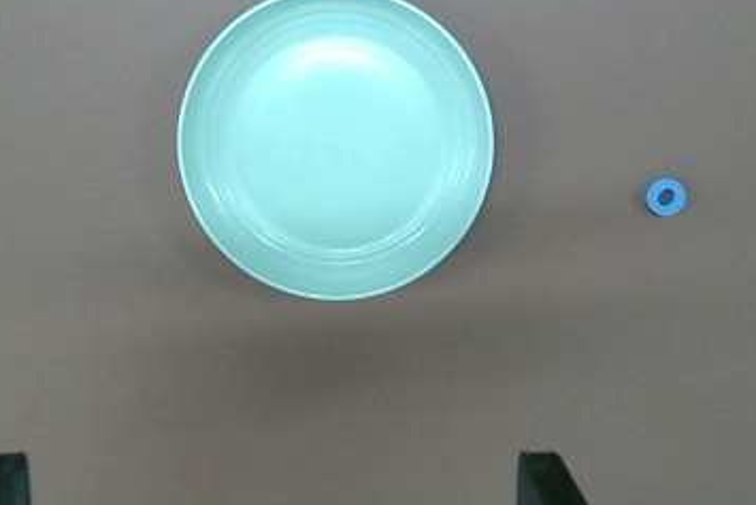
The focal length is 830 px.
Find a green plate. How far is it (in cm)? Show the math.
Location: (333, 116)
Opposite edges: (179, 142), (492, 142)
Apparent size = 492 − 179 = 313 px
Physical size ≈ 19.5 cm
Distance = focal length × physical size / apparent size = 830 × 19.5 / 313 = 51.7 cm
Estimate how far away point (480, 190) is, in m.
0.51
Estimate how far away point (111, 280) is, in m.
0.56
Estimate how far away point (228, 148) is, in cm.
53.3
